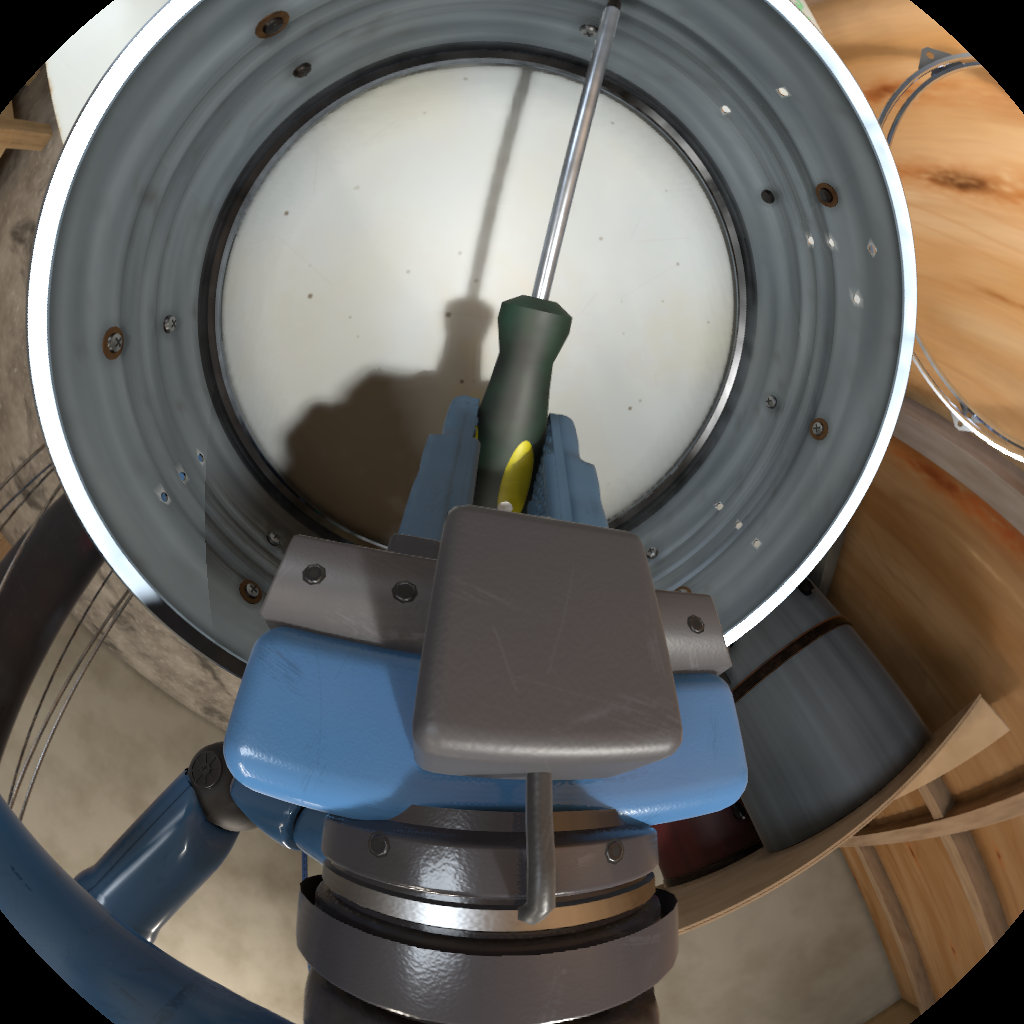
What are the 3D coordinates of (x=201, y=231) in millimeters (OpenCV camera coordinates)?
(-155, -140, 114)

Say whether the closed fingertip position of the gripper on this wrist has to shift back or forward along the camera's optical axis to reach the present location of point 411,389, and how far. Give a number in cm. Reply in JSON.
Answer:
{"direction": "forward", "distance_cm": 6.2}

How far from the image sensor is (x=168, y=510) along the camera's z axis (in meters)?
0.128

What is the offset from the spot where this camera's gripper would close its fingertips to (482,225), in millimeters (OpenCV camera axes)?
(-14, -123, 17)

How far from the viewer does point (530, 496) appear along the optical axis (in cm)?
15.4

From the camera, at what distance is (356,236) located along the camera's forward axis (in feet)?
0.528

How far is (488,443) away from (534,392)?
0.024 metres

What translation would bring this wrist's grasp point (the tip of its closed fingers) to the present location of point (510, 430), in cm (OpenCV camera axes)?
(0.1, 0.3, -2.2)

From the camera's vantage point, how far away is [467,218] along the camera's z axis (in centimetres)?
16.8

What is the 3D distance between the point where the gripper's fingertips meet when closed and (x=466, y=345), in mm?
87

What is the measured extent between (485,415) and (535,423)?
18mm

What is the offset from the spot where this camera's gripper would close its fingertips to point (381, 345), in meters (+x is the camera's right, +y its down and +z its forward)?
(-0.072, -0.063, 0.044)

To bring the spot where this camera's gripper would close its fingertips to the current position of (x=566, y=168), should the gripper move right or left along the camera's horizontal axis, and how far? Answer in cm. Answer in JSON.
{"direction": "right", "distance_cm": 2.0}

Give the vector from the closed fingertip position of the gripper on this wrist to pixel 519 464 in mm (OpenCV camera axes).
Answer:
(4, 14, -16)

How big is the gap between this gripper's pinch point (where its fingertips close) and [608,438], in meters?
0.128

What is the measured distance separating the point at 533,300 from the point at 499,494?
7.0cm

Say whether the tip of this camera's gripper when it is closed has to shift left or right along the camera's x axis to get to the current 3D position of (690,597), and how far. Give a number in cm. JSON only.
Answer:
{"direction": "right", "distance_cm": 4.3}

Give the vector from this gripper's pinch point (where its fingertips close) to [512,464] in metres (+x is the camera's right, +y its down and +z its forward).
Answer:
(0.002, 0.015, -0.017)

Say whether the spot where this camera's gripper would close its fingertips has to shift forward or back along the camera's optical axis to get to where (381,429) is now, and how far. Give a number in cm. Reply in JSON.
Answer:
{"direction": "forward", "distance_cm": 7.1}

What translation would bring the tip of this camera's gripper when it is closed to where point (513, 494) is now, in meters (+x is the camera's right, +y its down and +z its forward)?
(0.002, 0.025, -0.010)
